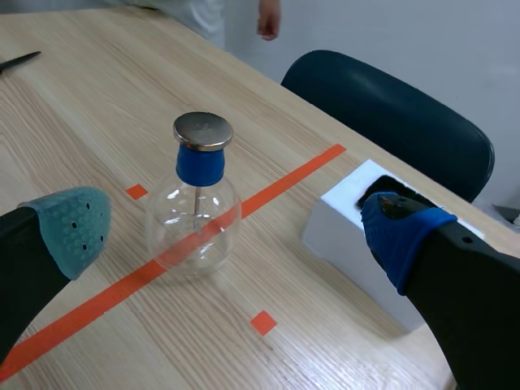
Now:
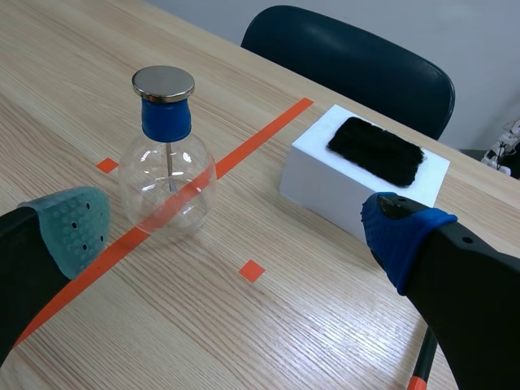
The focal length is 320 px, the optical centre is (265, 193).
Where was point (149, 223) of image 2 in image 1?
[168, 258]
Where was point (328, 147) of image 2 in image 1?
[357, 205]
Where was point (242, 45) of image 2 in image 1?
[282, 84]
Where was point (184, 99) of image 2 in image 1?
[221, 149]
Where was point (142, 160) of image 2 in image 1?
[171, 197]
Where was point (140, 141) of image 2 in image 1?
[172, 178]
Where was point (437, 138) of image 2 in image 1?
[472, 200]
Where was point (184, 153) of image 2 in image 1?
[213, 198]
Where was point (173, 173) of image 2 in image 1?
[199, 215]
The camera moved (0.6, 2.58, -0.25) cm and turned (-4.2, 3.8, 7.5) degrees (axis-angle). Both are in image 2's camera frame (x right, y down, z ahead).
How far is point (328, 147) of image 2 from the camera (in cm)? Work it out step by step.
Match in image 1: (357, 205)
Lens distortion: small
With the camera's turn undone = (357, 205) rotated by (4.2, -3.8, -7.5) degrees = (334, 171)
Parallax in y = 171 - 147 = 24 px
Pixels from centre = 171 - 193 = -22 px
Depth = (focal length · move down - pixels from centre · move ahead) / parallax = (320 · 2.58 - (-22) · (-0.25)) / 24 = (825.6 - 5.5) / 24 = 820.1 / 24 = 34.2 cm
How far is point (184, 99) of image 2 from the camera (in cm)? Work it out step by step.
Match in image 1: (221, 149)
Lens distortion: small
With the camera's turn undone = (221, 149) rotated by (4.2, -3.8, -7.5) degrees = (191, 132)
Parallax in y = 132 - 99 = 33 px
Pixels from centre = 132 - 193 = -61 px
Depth = (focal length · move down - pixels from centre · move ahead) / parallax = (320 · 2.58 - (-61) · (-0.25)) / 33 = (825.6 - 15.25) / 33 = 810.35 / 33 = 24.6 cm
